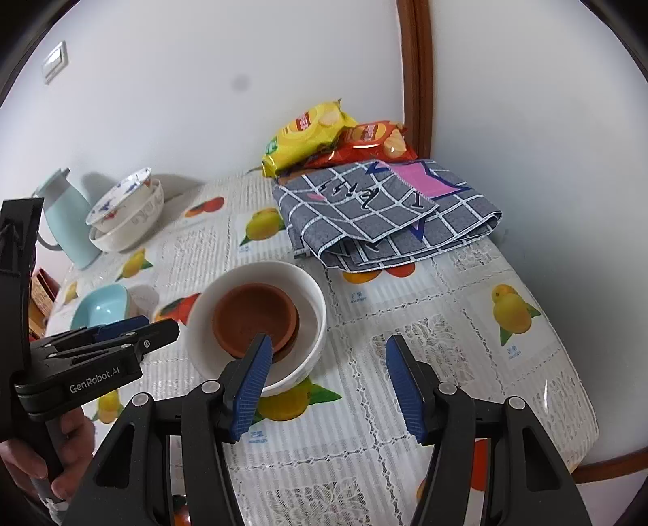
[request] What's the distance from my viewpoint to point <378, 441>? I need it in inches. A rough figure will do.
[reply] It's 7 inches away.
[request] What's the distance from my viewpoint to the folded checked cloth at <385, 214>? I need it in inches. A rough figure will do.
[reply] It's 12 inches away.
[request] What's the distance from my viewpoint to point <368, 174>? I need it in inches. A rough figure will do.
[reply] It's 13 inches away.
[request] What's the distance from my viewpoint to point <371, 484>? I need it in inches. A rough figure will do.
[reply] It's 6 inches away.
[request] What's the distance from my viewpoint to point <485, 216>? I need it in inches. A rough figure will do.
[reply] It's 10 inches away.
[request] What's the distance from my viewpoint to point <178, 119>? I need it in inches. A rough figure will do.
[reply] It's 15 inches away.
